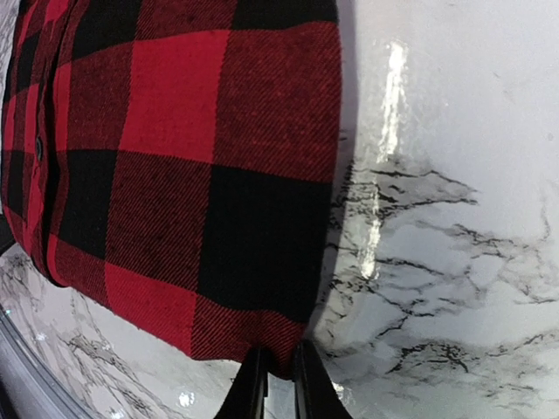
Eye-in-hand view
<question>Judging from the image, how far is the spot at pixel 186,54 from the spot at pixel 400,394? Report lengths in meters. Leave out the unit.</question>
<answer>0.130</answer>
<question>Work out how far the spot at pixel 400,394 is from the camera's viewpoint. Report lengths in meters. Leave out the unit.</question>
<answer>0.081</answer>
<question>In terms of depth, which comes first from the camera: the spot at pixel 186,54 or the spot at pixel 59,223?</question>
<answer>spot at pixel 186,54</answer>
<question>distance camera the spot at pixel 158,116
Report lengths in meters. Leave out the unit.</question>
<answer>0.090</answer>
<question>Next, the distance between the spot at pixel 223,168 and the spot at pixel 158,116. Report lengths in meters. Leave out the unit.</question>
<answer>0.030</answer>
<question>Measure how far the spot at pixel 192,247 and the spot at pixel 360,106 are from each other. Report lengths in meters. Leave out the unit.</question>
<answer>0.066</answer>
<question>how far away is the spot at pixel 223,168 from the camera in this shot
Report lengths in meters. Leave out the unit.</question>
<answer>0.085</answer>
